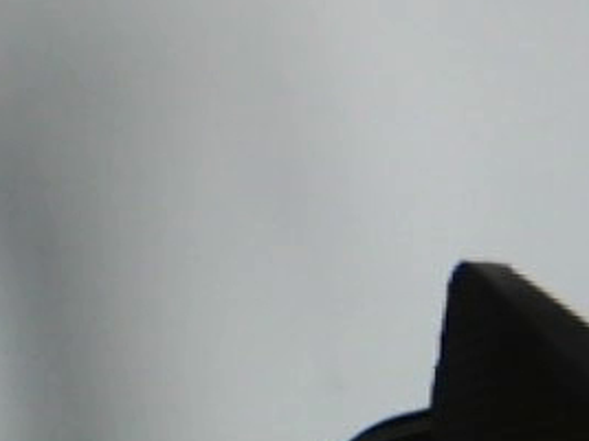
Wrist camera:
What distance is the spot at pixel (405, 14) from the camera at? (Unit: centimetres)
39.8
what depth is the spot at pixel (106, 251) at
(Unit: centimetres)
37.7
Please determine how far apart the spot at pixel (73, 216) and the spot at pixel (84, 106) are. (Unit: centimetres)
3.8
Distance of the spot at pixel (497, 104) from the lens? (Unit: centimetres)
41.0
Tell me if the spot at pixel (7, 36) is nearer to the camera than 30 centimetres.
nope
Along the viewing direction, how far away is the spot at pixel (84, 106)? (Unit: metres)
0.371
